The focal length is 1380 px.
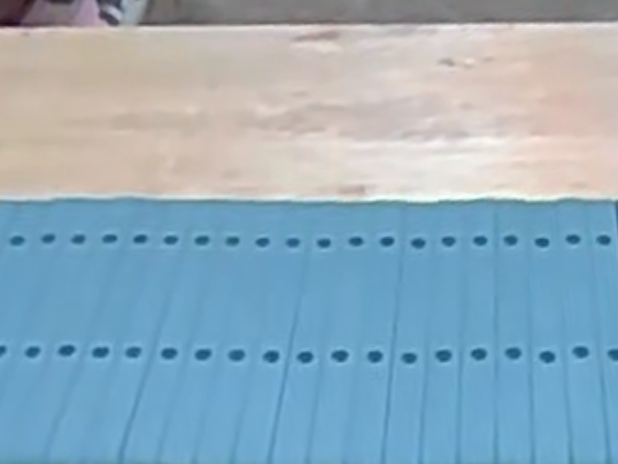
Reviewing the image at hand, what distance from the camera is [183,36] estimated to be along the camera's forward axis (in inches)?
35.48

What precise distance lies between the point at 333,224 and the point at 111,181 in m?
0.160

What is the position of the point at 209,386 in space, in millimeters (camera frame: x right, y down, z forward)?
(-43, 68, 623)

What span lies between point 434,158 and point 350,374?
0.199 meters

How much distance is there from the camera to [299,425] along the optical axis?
1.946 feet

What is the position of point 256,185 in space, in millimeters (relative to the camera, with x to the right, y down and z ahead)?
(-28, -26, 773)

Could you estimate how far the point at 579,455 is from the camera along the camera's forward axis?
56.0cm

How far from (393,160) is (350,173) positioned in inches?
1.01

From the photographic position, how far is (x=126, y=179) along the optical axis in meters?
0.795

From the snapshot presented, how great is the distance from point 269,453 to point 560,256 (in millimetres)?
183

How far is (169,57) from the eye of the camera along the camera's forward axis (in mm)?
877

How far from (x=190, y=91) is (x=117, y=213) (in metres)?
0.154

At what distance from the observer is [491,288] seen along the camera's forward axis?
656 millimetres

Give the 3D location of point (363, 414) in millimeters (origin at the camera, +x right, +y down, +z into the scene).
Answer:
(24, 78, 595)

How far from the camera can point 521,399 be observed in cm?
59.8

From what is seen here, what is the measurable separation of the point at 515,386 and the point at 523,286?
67 millimetres

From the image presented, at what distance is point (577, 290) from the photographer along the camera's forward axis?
647 millimetres

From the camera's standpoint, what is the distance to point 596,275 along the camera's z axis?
0.657m
